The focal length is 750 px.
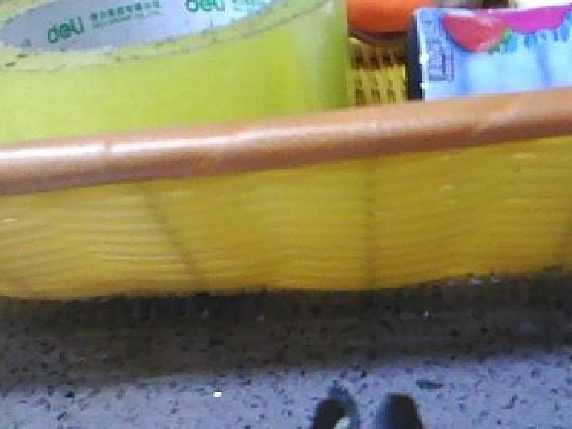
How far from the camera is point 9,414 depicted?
18.1cm

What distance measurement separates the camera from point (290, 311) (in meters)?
0.197

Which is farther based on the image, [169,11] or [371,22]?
[371,22]

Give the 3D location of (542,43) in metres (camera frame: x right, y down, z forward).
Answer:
(0.070, -0.047, 0.203)

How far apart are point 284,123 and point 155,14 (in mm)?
138

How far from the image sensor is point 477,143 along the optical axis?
13.1 cm

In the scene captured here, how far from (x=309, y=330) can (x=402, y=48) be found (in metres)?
0.157

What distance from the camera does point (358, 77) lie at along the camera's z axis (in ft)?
0.979

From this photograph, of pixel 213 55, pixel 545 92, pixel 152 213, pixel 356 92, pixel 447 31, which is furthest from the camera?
pixel 356 92

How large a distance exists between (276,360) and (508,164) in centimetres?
7.8

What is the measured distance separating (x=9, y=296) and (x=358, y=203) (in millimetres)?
98

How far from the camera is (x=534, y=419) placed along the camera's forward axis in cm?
15.9

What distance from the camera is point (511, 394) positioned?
166 millimetres

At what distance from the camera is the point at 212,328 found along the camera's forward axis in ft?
0.641

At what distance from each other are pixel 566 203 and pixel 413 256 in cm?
3.7

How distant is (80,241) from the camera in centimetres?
16.2

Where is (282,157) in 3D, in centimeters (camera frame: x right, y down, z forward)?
(0.0, -1.0, 13.3)

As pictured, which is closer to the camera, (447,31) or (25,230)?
(25,230)

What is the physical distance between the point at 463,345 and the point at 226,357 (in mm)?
59

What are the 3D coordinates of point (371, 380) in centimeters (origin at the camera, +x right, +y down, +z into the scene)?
(2.0, 3.9, 17.5)

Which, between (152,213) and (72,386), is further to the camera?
(72,386)

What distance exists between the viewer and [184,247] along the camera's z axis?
0.541ft

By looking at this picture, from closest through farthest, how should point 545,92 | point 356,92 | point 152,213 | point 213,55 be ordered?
point 545,92
point 152,213
point 213,55
point 356,92
